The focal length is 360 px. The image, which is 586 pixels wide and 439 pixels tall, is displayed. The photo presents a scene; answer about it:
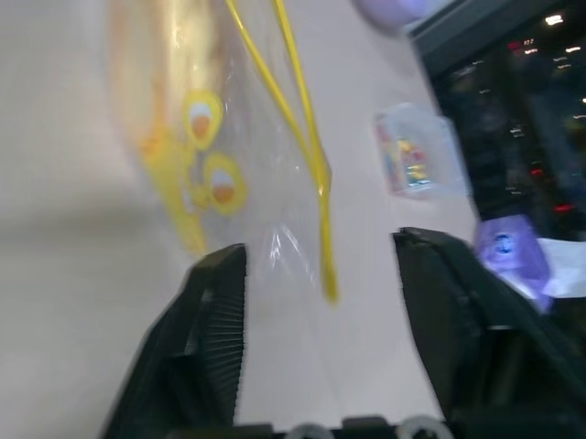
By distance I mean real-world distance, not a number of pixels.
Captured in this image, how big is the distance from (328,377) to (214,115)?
0.630 ft

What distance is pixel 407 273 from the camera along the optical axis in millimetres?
91

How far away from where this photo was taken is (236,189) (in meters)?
0.239

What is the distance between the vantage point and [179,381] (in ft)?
0.210

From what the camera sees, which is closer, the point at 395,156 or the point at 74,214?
the point at 74,214

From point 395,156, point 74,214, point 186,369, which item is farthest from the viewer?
point 395,156

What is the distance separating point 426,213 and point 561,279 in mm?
173

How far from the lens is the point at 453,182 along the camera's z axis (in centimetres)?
46.4

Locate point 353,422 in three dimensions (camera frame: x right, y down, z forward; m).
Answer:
(0.011, 0.035, 0.060)

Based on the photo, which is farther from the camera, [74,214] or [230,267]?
[74,214]

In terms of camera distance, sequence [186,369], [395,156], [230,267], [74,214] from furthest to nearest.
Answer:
[395,156], [74,214], [230,267], [186,369]

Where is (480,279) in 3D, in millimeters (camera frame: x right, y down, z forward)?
(36, 12, 68)

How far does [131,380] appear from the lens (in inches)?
2.38

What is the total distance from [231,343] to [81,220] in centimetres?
13.1

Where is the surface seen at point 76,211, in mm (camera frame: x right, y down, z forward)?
(-104, -3, 173)

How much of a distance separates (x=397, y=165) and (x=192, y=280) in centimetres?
34.7

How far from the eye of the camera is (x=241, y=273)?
0.100 meters

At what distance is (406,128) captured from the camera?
41.9cm

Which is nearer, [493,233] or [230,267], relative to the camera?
[230,267]

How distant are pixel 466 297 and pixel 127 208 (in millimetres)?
174

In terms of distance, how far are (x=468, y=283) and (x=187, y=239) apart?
0.552 ft

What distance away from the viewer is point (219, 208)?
22.7cm

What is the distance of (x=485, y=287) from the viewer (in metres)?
0.066
